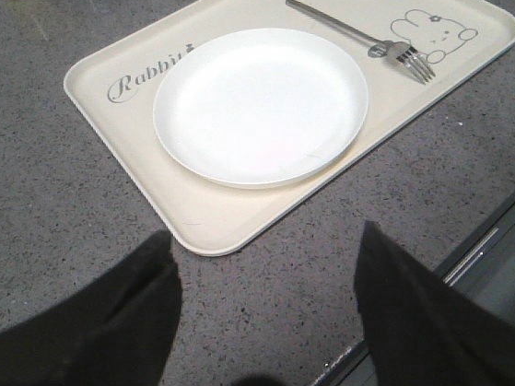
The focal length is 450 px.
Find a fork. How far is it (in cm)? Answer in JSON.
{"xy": [401, 51], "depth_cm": 41.3}
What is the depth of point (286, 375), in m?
0.272
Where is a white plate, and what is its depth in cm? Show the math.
Position in the image: (262, 106)
Edges: (154, 108), (367, 108)
Span in pixels = 367 − 154 = 213 px
Physical span ≈ 18.1 cm
Depth = focal length × physical span ÷ span in pixels = 450 × 18.1 ÷ 213 = 38.2 cm
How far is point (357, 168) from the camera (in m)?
0.358
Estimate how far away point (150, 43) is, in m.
0.472
